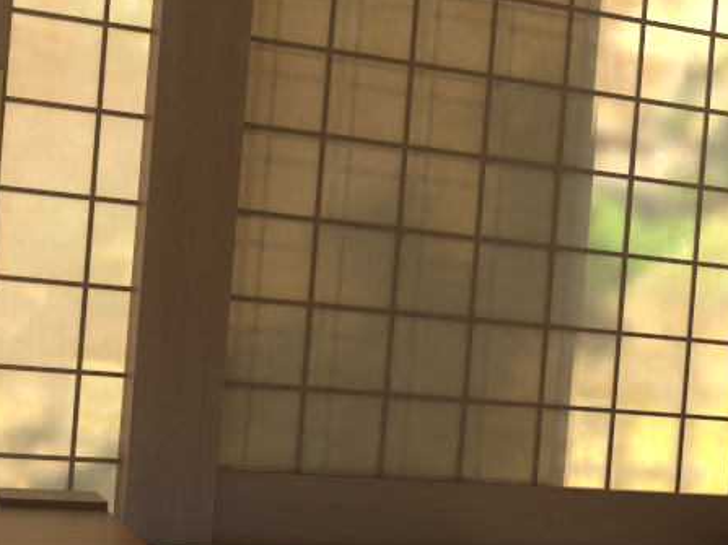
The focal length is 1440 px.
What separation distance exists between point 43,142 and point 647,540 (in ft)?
7.24

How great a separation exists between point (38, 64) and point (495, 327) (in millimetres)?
1544

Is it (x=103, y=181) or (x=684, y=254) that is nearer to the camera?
(x=103, y=181)

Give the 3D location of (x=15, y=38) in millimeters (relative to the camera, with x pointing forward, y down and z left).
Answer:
(4183, -652, 972)

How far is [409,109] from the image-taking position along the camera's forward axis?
14.4ft

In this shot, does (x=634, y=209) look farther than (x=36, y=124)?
Yes

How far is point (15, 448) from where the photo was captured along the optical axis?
163 inches

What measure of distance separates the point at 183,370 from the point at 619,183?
153cm

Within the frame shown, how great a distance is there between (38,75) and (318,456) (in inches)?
53.0

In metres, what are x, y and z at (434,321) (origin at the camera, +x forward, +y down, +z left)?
(4.40, 0.15, -0.21)

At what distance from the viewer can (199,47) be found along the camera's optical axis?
163 inches

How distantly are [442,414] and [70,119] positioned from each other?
1386 mm

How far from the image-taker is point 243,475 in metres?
4.16

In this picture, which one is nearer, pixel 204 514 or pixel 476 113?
pixel 204 514

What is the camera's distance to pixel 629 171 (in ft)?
15.1

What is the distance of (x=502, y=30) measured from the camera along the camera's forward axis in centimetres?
450

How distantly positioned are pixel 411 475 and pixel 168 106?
130 cm

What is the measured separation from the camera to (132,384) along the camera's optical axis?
4.03 m

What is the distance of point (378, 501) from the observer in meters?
4.27

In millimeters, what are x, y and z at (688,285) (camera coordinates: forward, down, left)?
(4659, 41, -1056)

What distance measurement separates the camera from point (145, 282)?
4058 millimetres
